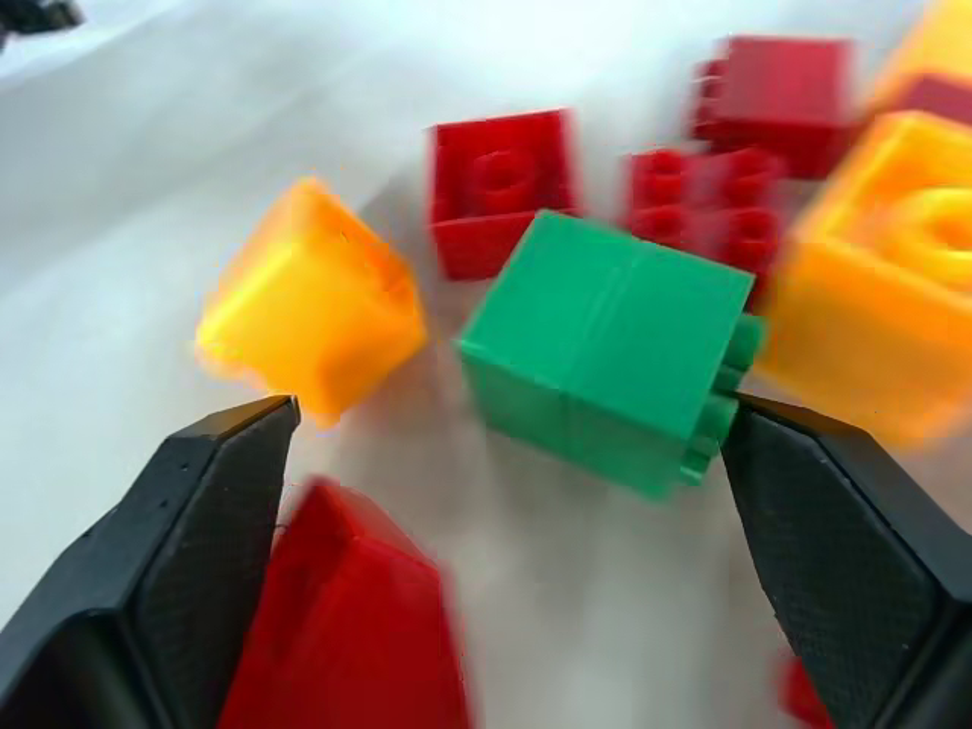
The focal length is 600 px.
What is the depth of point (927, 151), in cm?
9.7
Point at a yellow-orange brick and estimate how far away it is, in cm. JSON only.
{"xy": [312, 296], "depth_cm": 10.5}
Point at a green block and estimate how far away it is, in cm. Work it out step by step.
Location: (615, 350)
Edges: (488, 292), (724, 397)
Span in pixels = √((724 − 488)² + (397 − 292)²) = 258 px
True span ≈ 4.0 cm
Depth = focal length × true span ÷ span in pixels = 600 × 4.0 ÷ 258 = 9.3 cm
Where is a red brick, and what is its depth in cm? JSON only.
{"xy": [351, 623], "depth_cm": 8.0}
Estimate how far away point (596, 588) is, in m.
0.098
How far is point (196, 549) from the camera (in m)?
0.064
